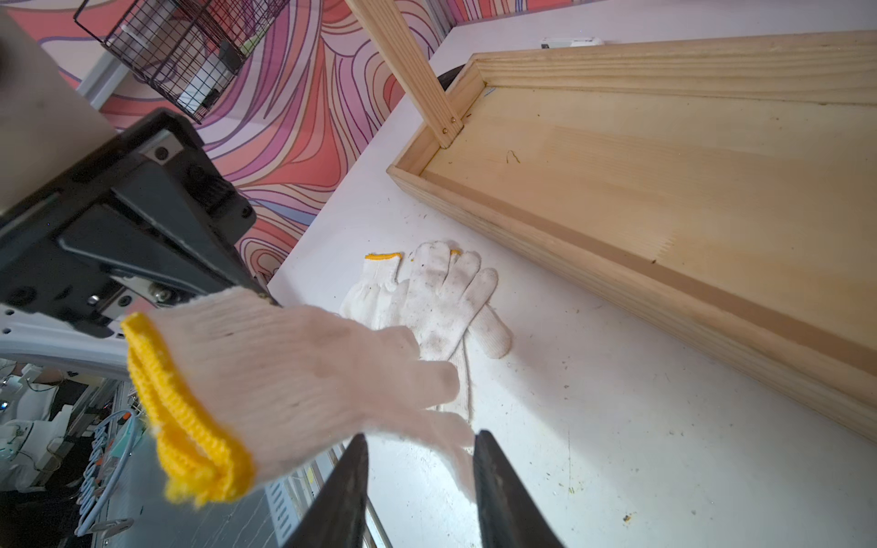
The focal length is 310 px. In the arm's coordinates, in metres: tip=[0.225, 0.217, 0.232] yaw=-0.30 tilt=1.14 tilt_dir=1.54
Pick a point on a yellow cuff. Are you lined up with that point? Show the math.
Yellow cuff: pixel (205, 461)
Going straight down, the gripper lands at: (561, 481)
Offset right in the picture ≈ -0.040 m
Offset up in the picture ≈ -0.005 m (measured in the arm's xy plane; from this camera angle, the point appears above the landing spot)
Picture right, in the arm's axes = (cos(yaw), sin(yaw)) = (cos(-0.30), sin(-0.30)) = (0.955, -0.296)
Picture up, in the arm's axes = (-sin(yaw), cos(yaw)) = (0.296, 0.955)
Move = offset right · picture right + offset up · picture up = -0.040 · (0.955, -0.296) + (-0.005) · (0.296, 0.955) = (-0.040, 0.007) m
New position = tip + move = (0.225, 0.217) + (-0.040, 0.007) = (0.185, 0.224) m
Distance to move = √((-0.040)² + 0.007²) = 0.041 m
Lined up (within 0.02 m)? 0.041 ≥ 0.02, so no
